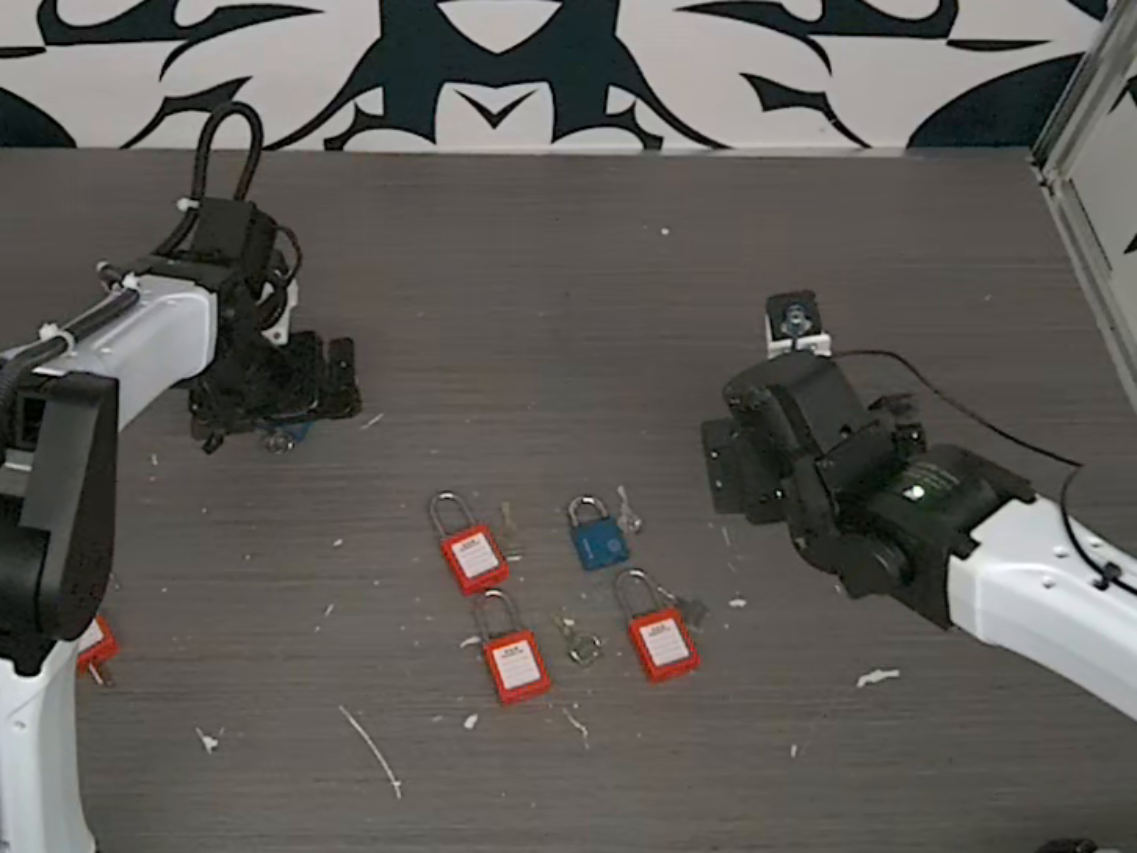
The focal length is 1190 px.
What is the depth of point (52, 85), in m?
1.216
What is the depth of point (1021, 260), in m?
1.230
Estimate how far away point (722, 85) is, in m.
1.230
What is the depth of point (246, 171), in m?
0.953
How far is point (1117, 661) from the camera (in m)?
0.514
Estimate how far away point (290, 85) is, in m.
1.222
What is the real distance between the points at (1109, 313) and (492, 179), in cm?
63.5
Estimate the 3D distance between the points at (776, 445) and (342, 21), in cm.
67.0
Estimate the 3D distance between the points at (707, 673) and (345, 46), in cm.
67.1
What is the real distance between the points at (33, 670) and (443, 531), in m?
0.451
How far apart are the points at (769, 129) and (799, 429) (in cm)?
69.4
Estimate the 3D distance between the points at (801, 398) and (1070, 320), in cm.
64.7
